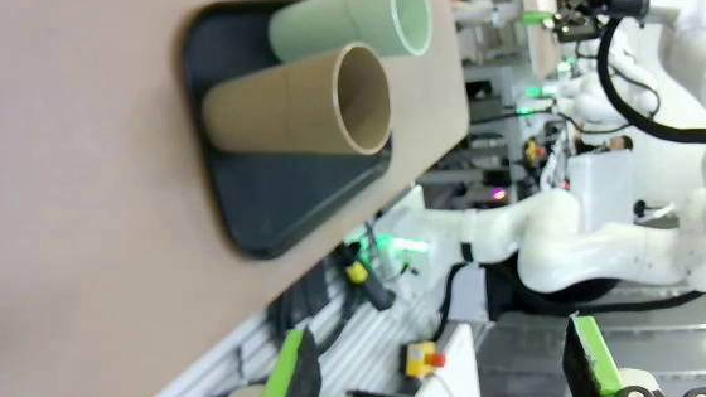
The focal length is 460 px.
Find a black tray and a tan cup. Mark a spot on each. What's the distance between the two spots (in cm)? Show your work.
Black tray: pixel (275, 197), depth ≈ 48.0 cm
Tan cup: pixel (320, 105), depth ≈ 31.6 cm
Gap across the image ≈ 10.7 cm
Depth gap = 48.0 - 31.6 = 16.4 cm
Straight-line distance = sqrt(gap across the image^2 + depth gap^2) = sqrt(10.7^2 + 16.4^2) = 19.6 cm
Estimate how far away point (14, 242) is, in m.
0.231
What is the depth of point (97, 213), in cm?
29.6
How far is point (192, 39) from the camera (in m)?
0.375
